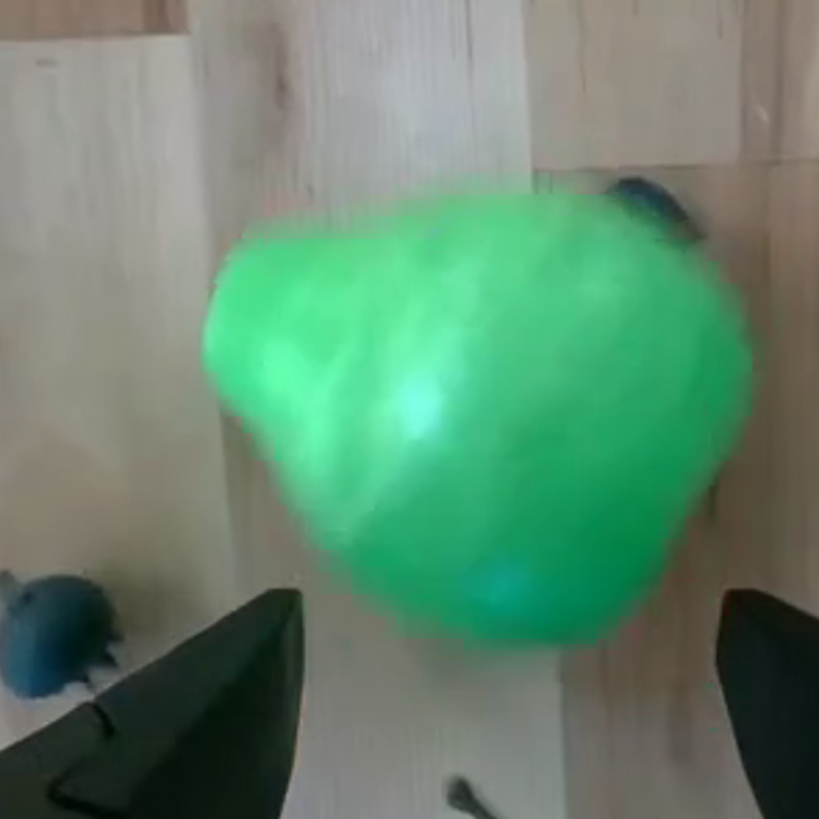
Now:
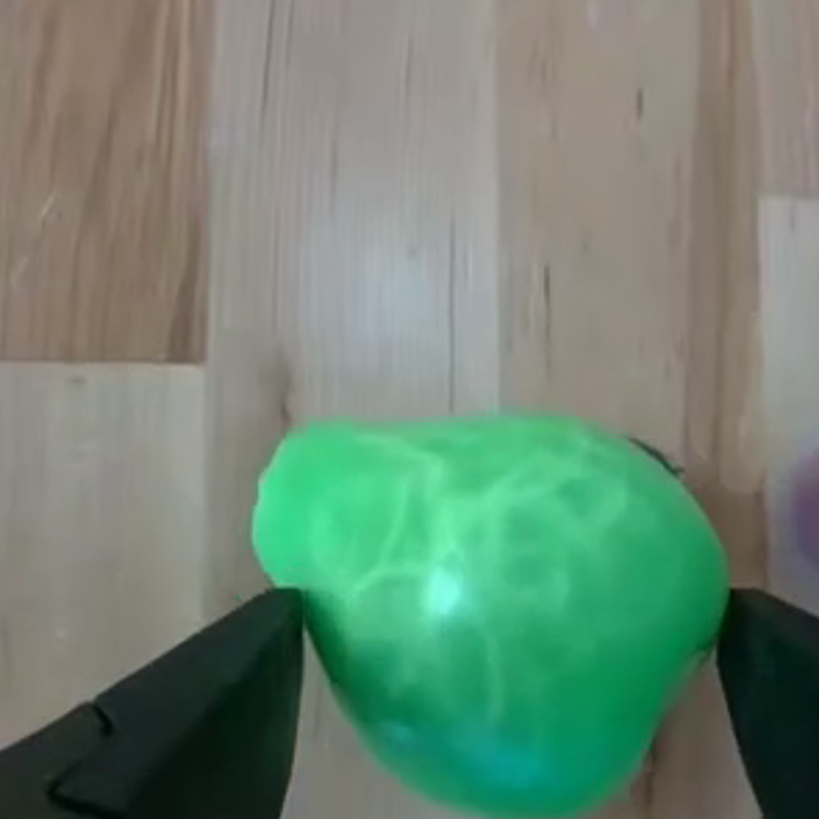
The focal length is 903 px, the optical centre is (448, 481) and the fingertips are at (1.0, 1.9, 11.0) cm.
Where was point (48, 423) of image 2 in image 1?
[18, 111]
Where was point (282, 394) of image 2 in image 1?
[277, 64]
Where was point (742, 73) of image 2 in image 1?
out of view
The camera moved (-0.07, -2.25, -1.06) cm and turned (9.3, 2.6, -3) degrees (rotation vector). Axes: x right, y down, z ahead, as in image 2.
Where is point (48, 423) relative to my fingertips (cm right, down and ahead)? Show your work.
Match in image 1: (18, 111)
Lens distortion: small
Without the rotation = (18, 111) rotated by (-9.3, -2.6, 3) degrees = (7, 245)
Parallax in y = 245 - 423 = -178 px
Pixels from centre = 245 - 481 = -236 px
Depth = (focal length * move down - pixels from centre * move ahead) / parallax = (903 * (-2.25) - (-236) * (-1.06)) / (-178) = (-2031.75 - 250.16) / (-178) = -2281.91 / (-178) = 12.8 cm
Right of the camera = (x - centre x) * depth / focal length = (48 - 448) * 12.8 / 903 = -5.7 cm
Down from the camera = (y - centre y) * depth / focal length = (423 - 481) * 12.8 / 903 = -0.8 cm
From the fingertips = (right, down, depth) - fingertips = (-5.7, -0.8, 12.8) - (1.0, 1.9, 11.0) = (-6.7, -2.7, 1.8) cm
Between the fingers? no
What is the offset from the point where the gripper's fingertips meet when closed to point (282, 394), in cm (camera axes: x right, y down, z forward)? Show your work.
Match in image 1: (277, 64)
Lens distortion: small
Without the rotation = (277, 64) rotated by (-9.3, -2.6, 3) degrees = (263, 219)
Parallax in y = 219 - 394 = -175 px
Pixels from centre = 219 - 481 = -262 px
Depth = (focal length * move down - pixels from centre * move ahead) / parallax = (903 * (-2.25) - (-262) * (-1.06)) / (-175) = (-2031.75 - 277.72) / (-175) = -2309.47 / (-175) = 13.2 cm
Right of the camera = (x - centre x) * depth / focal length = (282 - 448) * 13.2 / 903 = -2.4 cm
Down from the camera = (y - centre y) * depth / focal length = (394 - 481) * 13.2 / 903 = -1.3 cm
From the fingertips = (right, down, depth) - fingertips = (-2.4, -1.3, 13.2) - (1.0, 1.9, 11.0) = (-3.4, -3.2, 2.2) cm
Between the fingers? no
